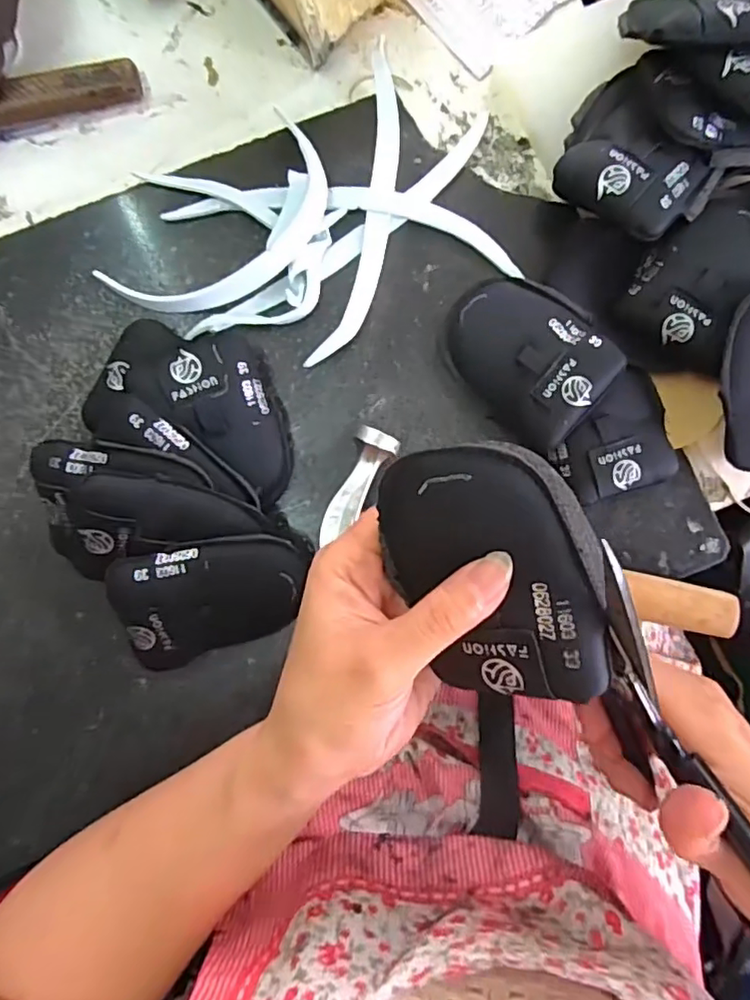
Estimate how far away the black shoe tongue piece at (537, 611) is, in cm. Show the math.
Opposite edges: (497, 444), (497, 694)
Real span ≈ 8.9 cm
Span in the image = 694 - 444 = 250 px
Focal length ≈ 600 px
Depth = focal length * real span / span in the image = 600 * 8.9 / 250 = 21.4 cm
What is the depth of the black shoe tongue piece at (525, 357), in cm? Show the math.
Opposite edges: (459, 300), (586, 414)
Real span ≈ 9.9 cm
Span in the image = sqrt((586 - 459)^2 + (414 - 300)^2) = 171 px
Depth = focal length * real span / span in the image = 600 * 9.9 / 171 = 34.7 cm
